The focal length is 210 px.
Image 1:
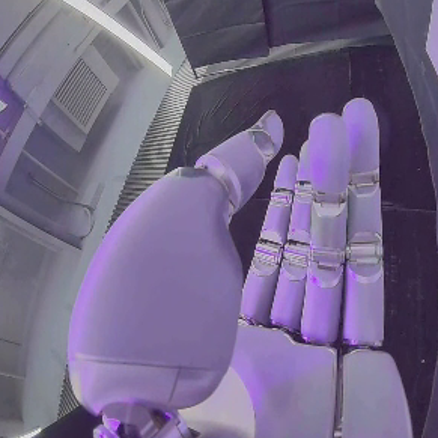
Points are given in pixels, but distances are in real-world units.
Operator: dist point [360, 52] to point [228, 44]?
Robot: 0.831 m or so.
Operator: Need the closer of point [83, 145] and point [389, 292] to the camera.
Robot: Point [389, 292], by the look of it.
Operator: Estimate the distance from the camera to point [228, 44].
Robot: 1.145 m or so.
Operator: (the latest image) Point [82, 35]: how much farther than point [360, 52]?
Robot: About 0.275 m.
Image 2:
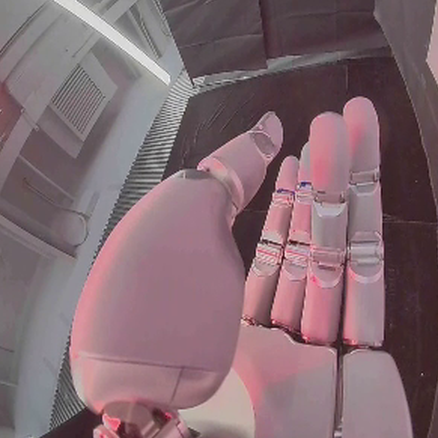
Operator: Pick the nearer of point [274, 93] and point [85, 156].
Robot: That would be point [274, 93].
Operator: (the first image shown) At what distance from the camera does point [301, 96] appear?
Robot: About 0.890 m from the camera.
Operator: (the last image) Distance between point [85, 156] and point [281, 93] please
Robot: I get 1.644 m.
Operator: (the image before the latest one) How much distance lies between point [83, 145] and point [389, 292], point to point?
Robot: ~2.164 m
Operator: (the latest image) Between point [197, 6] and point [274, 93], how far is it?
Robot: Roughly 0.658 m.
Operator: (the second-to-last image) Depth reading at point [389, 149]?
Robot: Depth: 0.625 m.
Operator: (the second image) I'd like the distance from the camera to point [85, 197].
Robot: Its depth is about 1.471 m.
